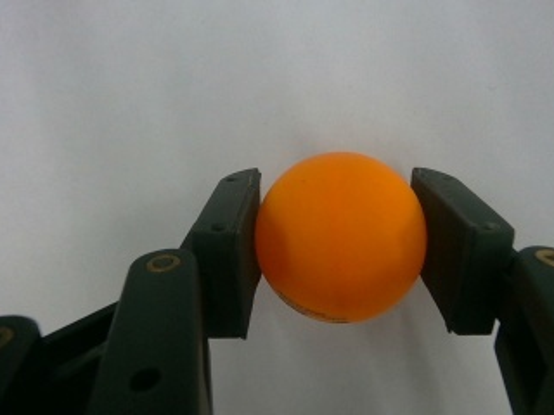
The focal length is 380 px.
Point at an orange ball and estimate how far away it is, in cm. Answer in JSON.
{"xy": [341, 230], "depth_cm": 8.4}
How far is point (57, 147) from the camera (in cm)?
12.8
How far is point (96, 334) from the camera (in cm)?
6.9
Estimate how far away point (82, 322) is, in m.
0.07
